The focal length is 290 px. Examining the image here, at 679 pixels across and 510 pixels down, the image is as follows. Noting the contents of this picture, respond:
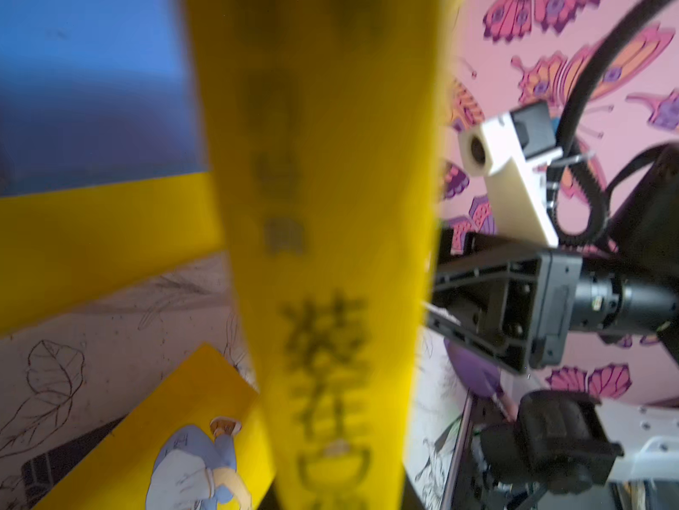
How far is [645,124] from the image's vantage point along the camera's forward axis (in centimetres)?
43.3

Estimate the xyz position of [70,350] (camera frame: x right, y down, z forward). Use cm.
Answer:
(-19.4, 6.4, 20.8)

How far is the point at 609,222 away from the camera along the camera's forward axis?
0.195 metres

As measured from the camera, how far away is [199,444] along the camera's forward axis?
19.5 cm

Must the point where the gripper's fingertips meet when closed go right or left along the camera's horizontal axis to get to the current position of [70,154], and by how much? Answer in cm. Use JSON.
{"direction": "left", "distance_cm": 12.8}

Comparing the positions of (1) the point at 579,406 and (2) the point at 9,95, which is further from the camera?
(1) the point at 579,406

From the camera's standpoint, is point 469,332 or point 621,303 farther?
point 621,303

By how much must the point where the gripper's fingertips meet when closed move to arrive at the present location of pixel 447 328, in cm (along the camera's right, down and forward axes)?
(6.2, -1.0, 6.9)

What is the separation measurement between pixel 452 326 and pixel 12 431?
0.269 meters

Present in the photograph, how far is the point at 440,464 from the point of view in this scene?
0.350 metres

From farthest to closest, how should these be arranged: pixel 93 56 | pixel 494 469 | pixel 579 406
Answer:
pixel 494 469
pixel 579 406
pixel 93 56

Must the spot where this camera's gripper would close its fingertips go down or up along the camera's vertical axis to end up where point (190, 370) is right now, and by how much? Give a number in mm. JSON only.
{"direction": "down", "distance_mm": 28}

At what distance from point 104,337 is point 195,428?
10.2 centimetres

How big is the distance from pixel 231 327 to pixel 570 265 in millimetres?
274

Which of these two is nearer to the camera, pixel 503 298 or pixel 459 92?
pixel 503 298

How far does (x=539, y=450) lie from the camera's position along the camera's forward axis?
30.7 cm

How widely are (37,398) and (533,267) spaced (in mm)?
309

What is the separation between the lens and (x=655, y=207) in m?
0.167

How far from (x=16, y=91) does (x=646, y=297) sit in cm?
37.4

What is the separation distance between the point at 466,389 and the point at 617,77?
50.7 centimetres

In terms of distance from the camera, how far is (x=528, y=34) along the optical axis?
0.468 metres

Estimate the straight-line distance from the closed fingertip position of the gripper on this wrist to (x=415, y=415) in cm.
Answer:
32.2

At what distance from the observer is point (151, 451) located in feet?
0.586

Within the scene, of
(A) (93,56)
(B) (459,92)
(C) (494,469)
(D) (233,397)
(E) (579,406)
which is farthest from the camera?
(B) (459,92)

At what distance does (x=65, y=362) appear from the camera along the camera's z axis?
20.4 centimetres

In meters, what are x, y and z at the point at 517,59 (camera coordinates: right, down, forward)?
(0.307, -0.315, 0.485)

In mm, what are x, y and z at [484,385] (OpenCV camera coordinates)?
(225, 189, 447)
